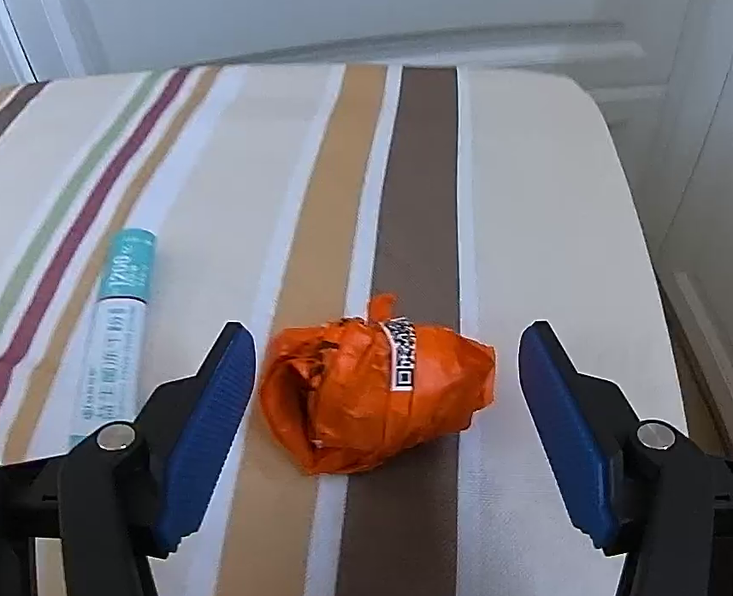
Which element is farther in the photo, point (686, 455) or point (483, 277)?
point (483, 277)

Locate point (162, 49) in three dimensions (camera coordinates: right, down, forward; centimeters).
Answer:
(-21.6, -24.8, 47.3)

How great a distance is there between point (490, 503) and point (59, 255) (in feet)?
0.637

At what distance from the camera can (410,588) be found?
0.122 metres

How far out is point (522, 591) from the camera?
0.388ft

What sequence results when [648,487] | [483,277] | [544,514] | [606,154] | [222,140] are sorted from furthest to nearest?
[222,140] > [606,154] > [483,277] > [544,514] > [648,487]

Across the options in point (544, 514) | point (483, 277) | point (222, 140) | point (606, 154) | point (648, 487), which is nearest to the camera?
point (648, 487)

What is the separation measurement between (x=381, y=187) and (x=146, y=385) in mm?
119

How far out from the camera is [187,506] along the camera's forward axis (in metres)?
0.081

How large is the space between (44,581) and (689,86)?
77.5 centimetres

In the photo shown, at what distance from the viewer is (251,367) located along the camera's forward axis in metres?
0.120

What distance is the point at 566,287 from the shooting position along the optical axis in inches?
6.82

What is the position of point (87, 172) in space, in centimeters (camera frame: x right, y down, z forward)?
(-14.3, -5.8, 23.8)

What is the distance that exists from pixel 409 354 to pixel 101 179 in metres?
0.190

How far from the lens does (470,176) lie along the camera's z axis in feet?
0.690

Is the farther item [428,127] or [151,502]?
[428,127]

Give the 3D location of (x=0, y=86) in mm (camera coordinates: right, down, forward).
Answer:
(-424, -217, 460)

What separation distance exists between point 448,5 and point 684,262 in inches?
20.33

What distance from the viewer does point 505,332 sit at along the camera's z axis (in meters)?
0.166

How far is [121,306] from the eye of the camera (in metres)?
0.172

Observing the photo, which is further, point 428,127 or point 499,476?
point 428,127

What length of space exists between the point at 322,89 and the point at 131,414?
189mm

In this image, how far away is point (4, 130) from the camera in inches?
10.96
